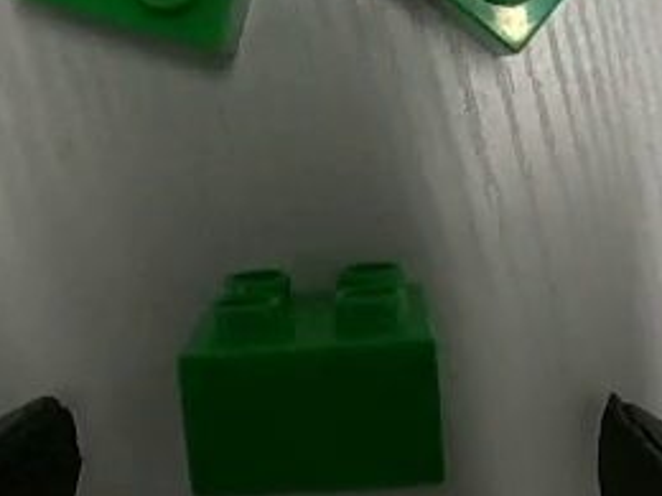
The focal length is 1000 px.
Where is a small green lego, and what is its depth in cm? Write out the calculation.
Position in the image: (306, 387)
Endpoints: (182, 389), (436, 371)
Apparent span = sqrt((436 - 182)^2 + (389 - 371)^2) = 255 px
Actual span ≈ 3.1 cm
Depth = focal length * actual span / apparent span = 1000 * 3.1 / 255 = 12.2 cm
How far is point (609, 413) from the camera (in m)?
0.151
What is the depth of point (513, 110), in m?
0.144
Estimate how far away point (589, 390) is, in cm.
15.4
